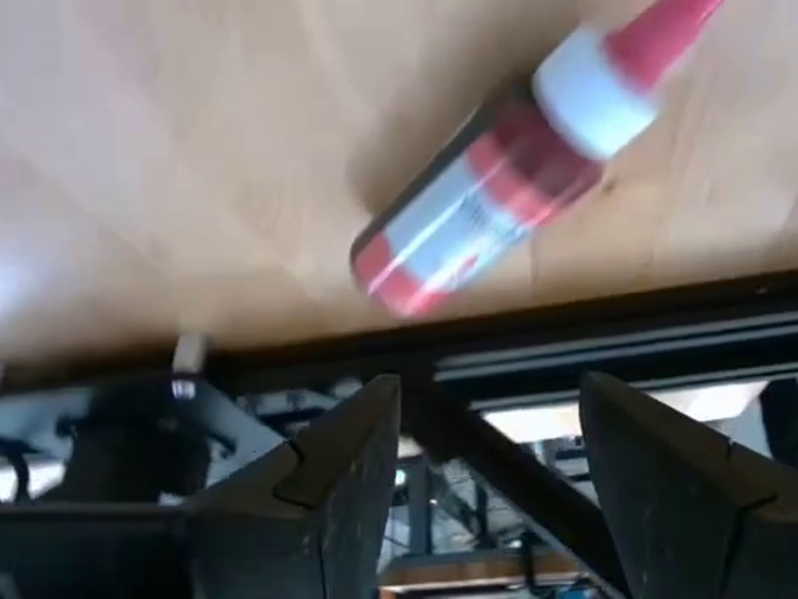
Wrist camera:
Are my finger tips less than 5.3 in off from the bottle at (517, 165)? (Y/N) Y
